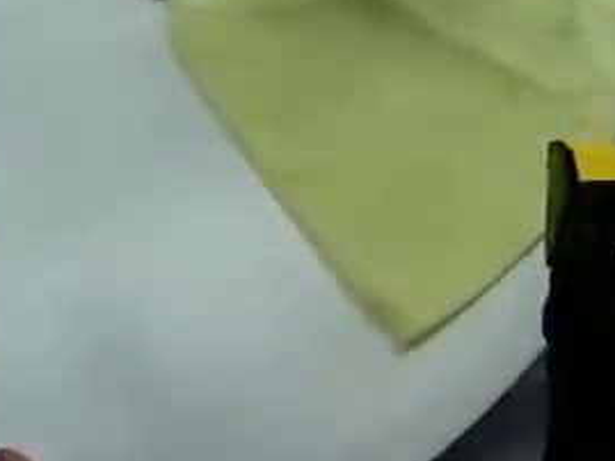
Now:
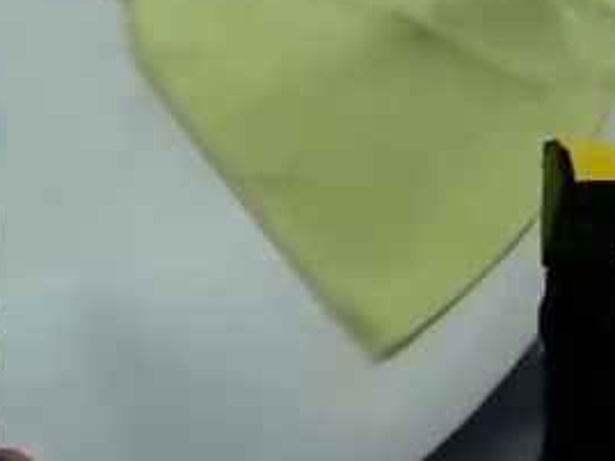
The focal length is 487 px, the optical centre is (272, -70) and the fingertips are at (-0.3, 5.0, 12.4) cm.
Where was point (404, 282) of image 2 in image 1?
[431, 275]
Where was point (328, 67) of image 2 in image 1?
[358, 72]
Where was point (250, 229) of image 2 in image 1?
[281, 223]
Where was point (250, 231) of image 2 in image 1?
[281, 225]
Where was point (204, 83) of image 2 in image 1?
[241, 84]
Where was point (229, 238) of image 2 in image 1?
[257, 233]
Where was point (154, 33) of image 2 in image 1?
[194, 35]
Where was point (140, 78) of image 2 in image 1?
[180, 79]
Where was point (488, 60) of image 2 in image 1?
[513, 72]
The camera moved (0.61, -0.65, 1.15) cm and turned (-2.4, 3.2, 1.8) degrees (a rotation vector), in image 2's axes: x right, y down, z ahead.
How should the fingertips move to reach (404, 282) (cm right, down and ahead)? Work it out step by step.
Match in image 1: (431, 275)
Lens distortion: significant, but it mostly cancels in the depth
With the camera's turn undone = (431, 275) rotated by (2.4, -3.2, -1.8) degrees = (407, 235)
Disparity in y = 235 − 282 = -47 px
Pixels from centre = 235 − (-70) = 305 px
Depth = (focal length × move down − pixels from centre × move ahead) / disparity = (487 × (-0.65) − 305 × 1.15) / (-47) = (-316.55 − 350.75) / (-47) = -667.3 / (-47) = 14.2 cm
Right of the camera ≈ 5.0 cm
Down from the camera ≈ 13.2 cm
From the fingertips = (right, down, depth) − fingertips = (5.0, 13.2, 14.2) − (-0.3, 5.0, 12.4) = (5.3, 8.2, 1.8) cm
Between the fingers? no
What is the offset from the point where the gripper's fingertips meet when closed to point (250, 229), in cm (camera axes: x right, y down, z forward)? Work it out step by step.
Match in image 1: (281, 223)
Lens distortion: too large to triangulate
Depth ≈ 16.4 cm
Right of the camera ≈ -0.8 cm
Down from the camera ≈ 11.7 cm
From the fingertips = (right, down, depth) − fingertips = (-0.8, 11.7, 16.4) − (-0.3, 5.0, 12.4) = (-0.5, 6.7, 4.0) cm
Between the fingers? no
